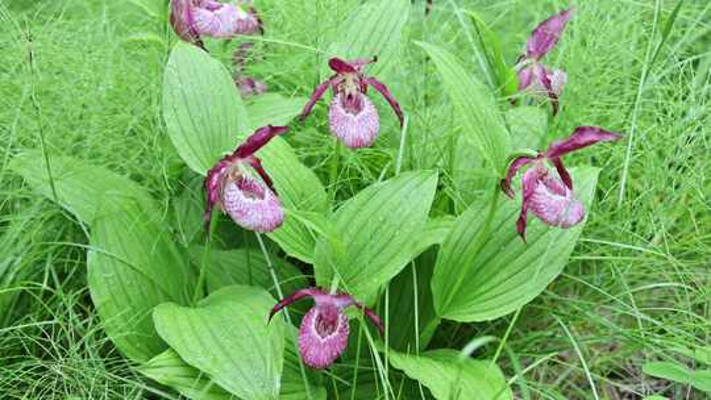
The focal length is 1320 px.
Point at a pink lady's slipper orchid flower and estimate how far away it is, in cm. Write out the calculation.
Position in the image: (551, 186)
Endpoints: (519, 233), (590, 126)
Span in the image = sqrt((590 - 519)^2 + (233 - 126)^2) = 128 px
Actual span: about 8.0 cm
Distance = focal length * actual span / span in the image = 1320 * 8.0 / 128 = 82.5 cm
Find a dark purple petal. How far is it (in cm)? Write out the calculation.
Position in the image: (581, 141)
Endpoints: (545, 151), (618, 133)
Span in the image = sqrt((618 - 545)^2 + (151 - 133)^2) = 75 px
Actual span: about 4.5 cm
Distance = focal length * actual span / span in the image = 1320 * 4.5 / 75 = 79.2 cm
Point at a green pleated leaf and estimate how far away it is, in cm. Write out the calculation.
Position in the image: (119, 248)
Endpoints: (69, 158), (163, 348)
Span in the image = sqrt((163 - 69)^2 + (348 - 158)^2) = 212 px
Actual span: about 14.6 cm
Distance = focal length * actual span / span in the image = 1320 * 14.6 / 212 = 90.9 cm
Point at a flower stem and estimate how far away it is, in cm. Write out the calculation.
Position in the image: (204, 263)
Endpoints: (194, 304), (213, 219)
Span in the image = sqrt((213 - 194)^2 + (304 - 219)^2) = 87 px
Actual span: about 5.9 cm
Distance = focal length * actual span / span in the image = 1320 * 5.9 / 87 = 89.5 cm
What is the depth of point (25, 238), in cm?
91.7
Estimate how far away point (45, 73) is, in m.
0.98
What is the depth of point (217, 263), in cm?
93.8
